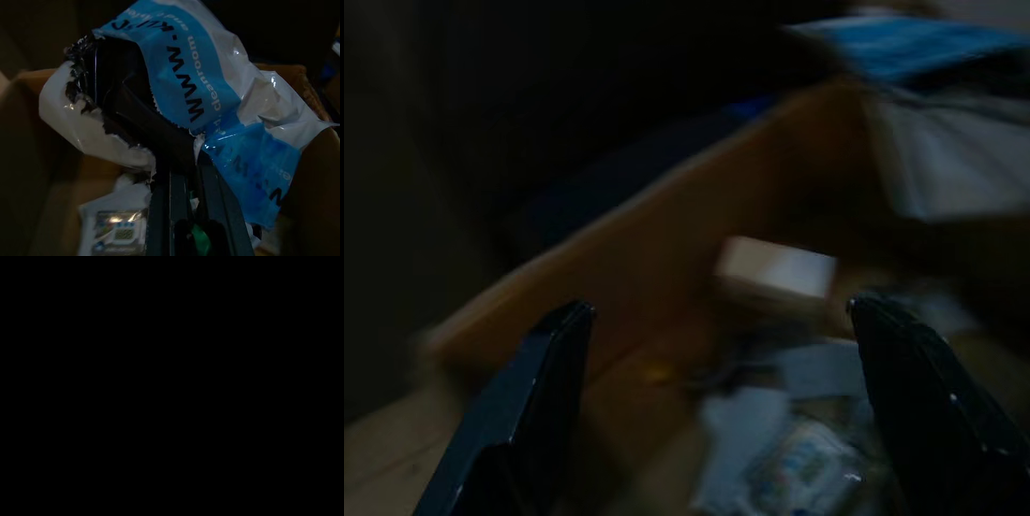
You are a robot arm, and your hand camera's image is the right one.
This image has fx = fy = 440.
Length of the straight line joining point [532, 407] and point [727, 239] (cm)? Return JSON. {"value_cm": 34.0}
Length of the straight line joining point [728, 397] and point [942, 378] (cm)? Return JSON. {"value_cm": 31.5}
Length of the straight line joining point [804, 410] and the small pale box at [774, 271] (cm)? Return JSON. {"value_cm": 11.4}
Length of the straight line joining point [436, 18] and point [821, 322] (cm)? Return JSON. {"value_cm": 37.1}
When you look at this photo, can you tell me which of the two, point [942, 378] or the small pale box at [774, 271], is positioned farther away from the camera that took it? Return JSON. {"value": "small pale box at [774, 271]"}
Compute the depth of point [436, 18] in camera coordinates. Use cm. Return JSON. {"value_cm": 29.6}
